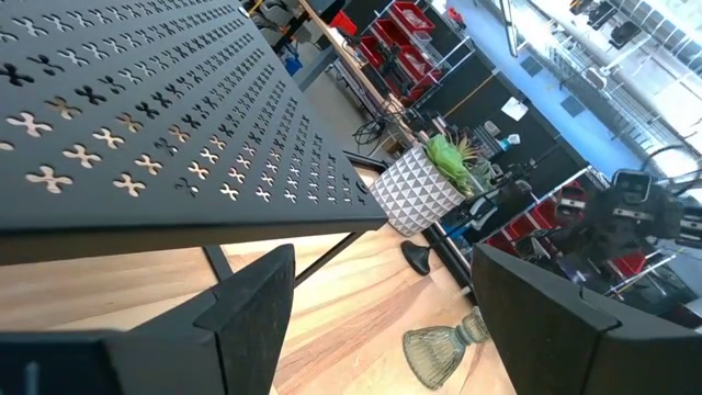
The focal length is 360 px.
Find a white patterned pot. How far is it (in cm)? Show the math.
Position in the image: (415, 195)
Opposite edges: (391, 167), (436, 221)
Apparent size = √((436 - 391)² + (221 - 167)²) = 70 px
True size ≈ 12.5 cm
Distance = focal length · true size / apparent size = 360 · 12.5 / 70 = 64.3 cm
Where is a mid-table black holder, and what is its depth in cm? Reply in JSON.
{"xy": [169, 153], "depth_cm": 10.7}
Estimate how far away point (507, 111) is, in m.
4.50
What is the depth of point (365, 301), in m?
0.41
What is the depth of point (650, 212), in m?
0.47
